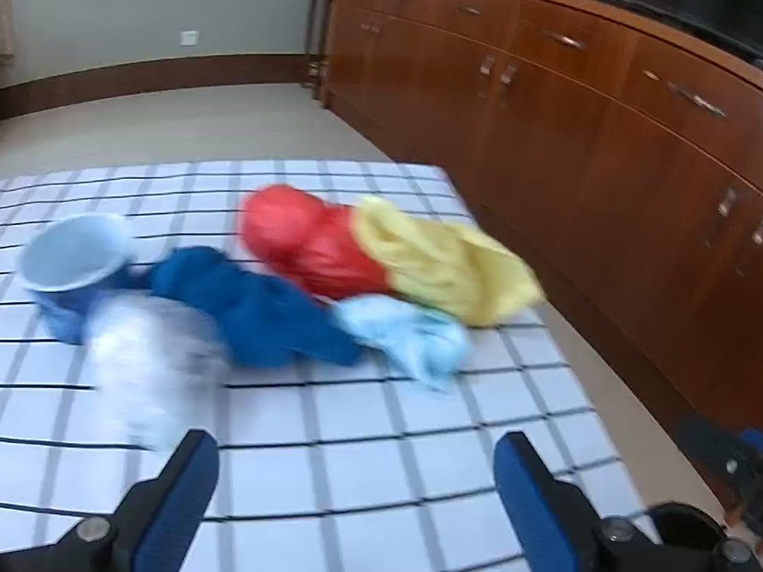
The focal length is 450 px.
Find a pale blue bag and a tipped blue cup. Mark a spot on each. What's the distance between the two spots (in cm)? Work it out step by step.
Pale blue bag: pixel (408, 336), depth ≈ 24.9 cm
Tipped blue cup: pixel (74, 266), depth ≈ 26.8 cm
Difference in the image plane ≈ 22.4 cm
Depth difference = 26.8 - 24.9 = 1.9 cm
Distance = sqrt(difference in the image plane^2 + depth difference^2) = sqrt(22.4^2 + 1.9^2) = 22.5 cm
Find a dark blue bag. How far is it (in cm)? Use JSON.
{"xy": [260, 310], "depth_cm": 23.1}
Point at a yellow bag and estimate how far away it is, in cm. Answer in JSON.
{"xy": [438, 258], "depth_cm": 25.3}
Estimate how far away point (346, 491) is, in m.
0.205
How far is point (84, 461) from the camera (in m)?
0.194
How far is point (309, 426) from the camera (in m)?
0.230
